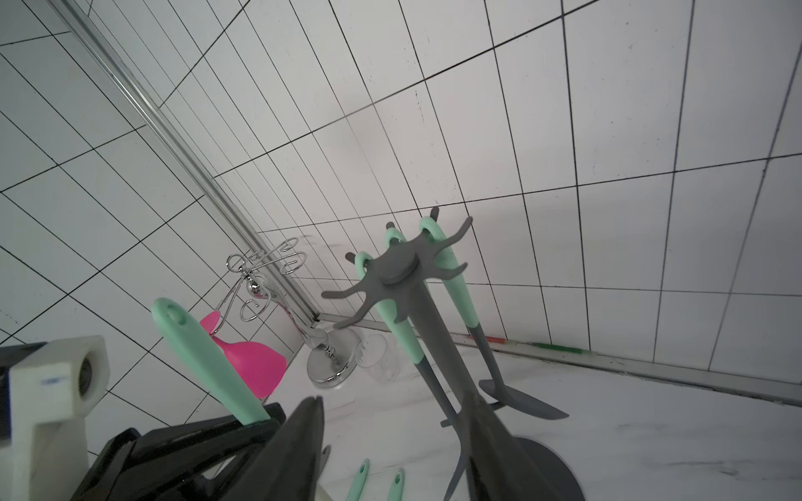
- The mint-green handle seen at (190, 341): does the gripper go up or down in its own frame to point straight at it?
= down
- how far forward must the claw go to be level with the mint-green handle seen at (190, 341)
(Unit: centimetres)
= 5.9
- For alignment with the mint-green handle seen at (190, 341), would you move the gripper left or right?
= left
